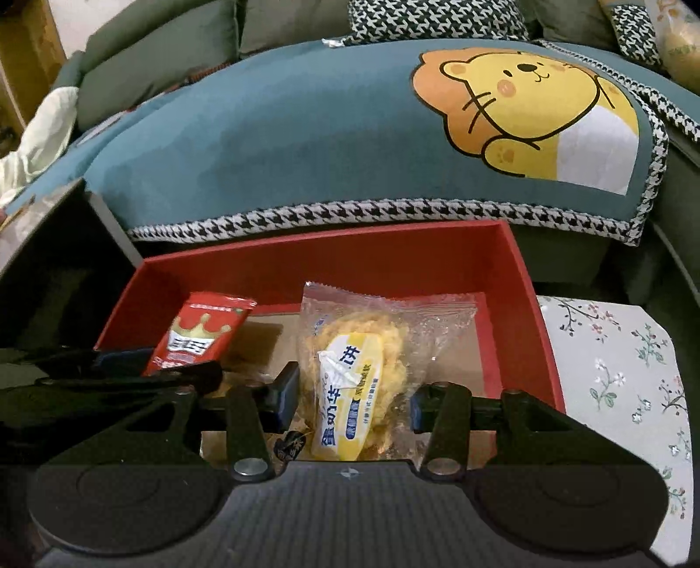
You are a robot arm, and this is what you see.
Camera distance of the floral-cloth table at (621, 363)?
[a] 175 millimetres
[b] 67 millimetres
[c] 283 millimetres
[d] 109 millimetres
a
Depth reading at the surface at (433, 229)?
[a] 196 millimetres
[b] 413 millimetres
a
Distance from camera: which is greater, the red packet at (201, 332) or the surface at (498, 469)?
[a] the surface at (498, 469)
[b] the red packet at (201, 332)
b
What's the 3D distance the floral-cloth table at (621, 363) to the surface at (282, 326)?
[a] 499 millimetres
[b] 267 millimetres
b
